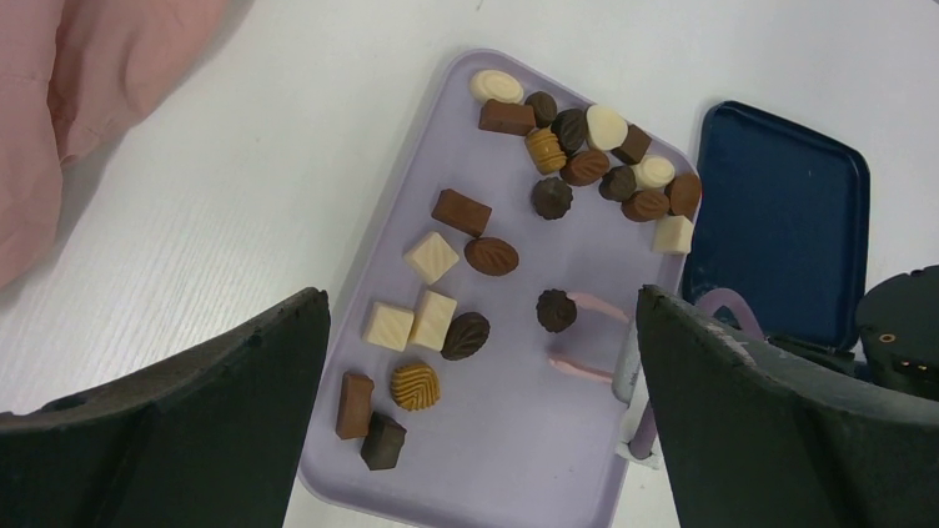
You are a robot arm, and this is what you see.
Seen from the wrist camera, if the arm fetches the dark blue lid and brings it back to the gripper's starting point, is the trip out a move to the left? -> no
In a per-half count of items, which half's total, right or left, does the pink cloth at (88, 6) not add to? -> right
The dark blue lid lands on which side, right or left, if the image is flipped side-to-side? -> left
